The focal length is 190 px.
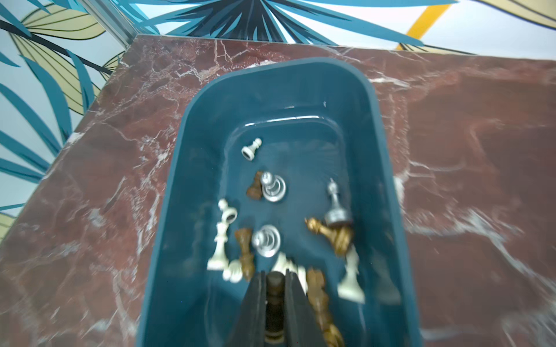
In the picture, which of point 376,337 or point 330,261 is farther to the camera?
point 330,261

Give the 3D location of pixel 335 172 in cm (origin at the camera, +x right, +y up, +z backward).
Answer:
(6.2, -0.1, -19.5)

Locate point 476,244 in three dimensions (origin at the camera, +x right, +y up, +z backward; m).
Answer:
(0.163, -0.055, -0.156)

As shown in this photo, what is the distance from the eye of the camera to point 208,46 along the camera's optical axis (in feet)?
1.02

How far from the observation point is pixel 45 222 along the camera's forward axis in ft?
0.87

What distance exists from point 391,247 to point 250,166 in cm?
14.9

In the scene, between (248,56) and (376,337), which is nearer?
(376,337)

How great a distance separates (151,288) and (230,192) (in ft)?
0.34

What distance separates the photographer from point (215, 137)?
0.21 metres

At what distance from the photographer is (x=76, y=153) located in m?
0.30

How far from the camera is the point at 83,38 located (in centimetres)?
36.3

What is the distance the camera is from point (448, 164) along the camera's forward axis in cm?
17.9

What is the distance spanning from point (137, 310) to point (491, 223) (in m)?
0.33

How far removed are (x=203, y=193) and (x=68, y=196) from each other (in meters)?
0.23

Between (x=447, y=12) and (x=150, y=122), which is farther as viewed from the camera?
(x=150, y=122)

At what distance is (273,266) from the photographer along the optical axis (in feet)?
0.58

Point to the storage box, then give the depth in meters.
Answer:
(204, 143), 0.200 meters

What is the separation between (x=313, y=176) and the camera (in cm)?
19.9
